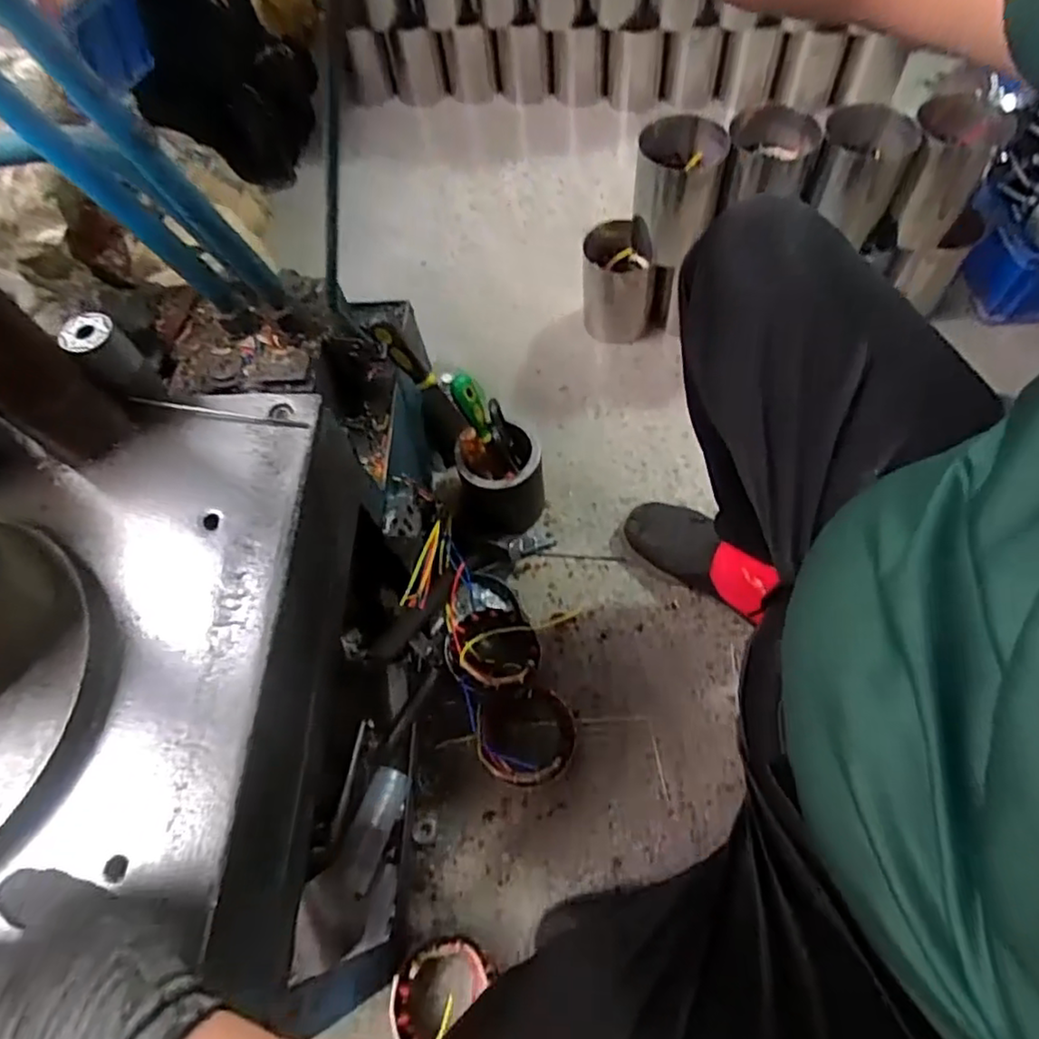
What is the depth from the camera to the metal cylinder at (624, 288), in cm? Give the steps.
Edges: (620, 219), (620, 345)
Real span parallel to the image plane ~ 20.8 cm
Apparent span = 345 - 219 = 126 px
Focal length ~ 650 px
Depth = focal length * real span / apparent span = 650 * 20.8 / 126 = 107.3 cm
